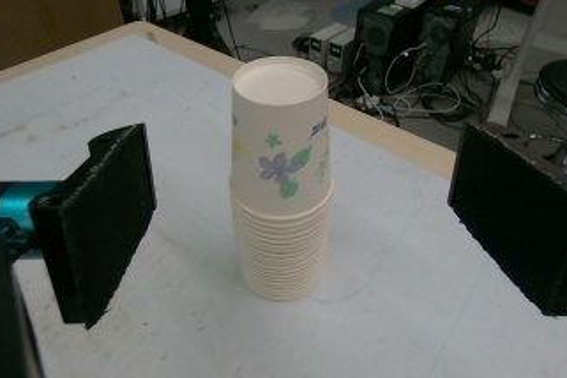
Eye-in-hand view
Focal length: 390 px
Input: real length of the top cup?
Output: 95 mm
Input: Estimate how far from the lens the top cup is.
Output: 222 mm
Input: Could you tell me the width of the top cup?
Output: 53 mm
